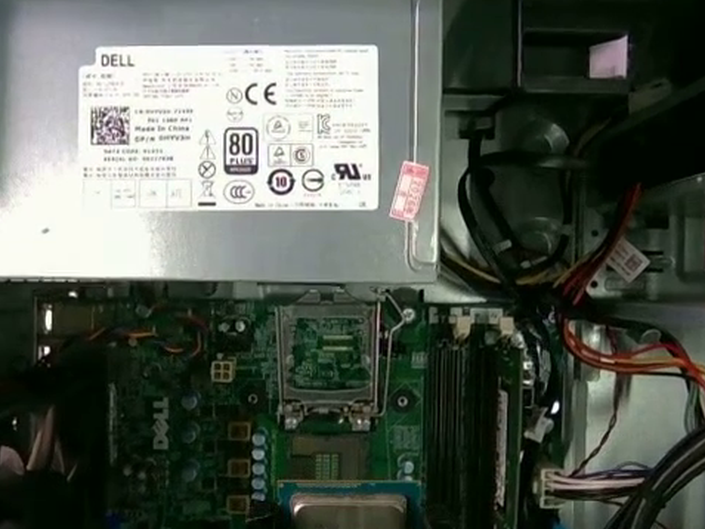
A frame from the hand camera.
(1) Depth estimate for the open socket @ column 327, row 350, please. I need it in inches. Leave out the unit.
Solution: 11.5
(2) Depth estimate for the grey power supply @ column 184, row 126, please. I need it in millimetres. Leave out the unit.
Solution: 150
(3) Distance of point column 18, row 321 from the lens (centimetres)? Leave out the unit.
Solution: 22.9
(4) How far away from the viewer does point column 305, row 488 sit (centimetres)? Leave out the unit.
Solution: 15.1
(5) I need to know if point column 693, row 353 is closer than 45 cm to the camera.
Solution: Yes
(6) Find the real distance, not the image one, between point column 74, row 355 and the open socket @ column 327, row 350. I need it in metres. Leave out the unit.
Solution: 0.118
